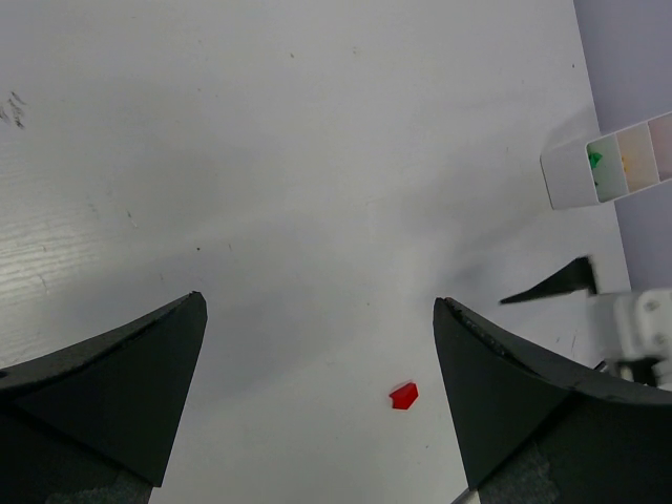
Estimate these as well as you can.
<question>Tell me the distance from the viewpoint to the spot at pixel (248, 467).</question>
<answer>0.371 m.</answer>
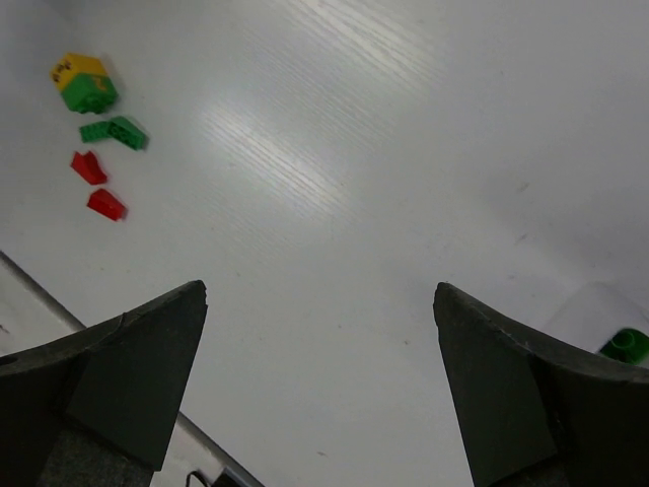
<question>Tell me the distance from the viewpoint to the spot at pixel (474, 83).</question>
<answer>0.267 m.</answer>
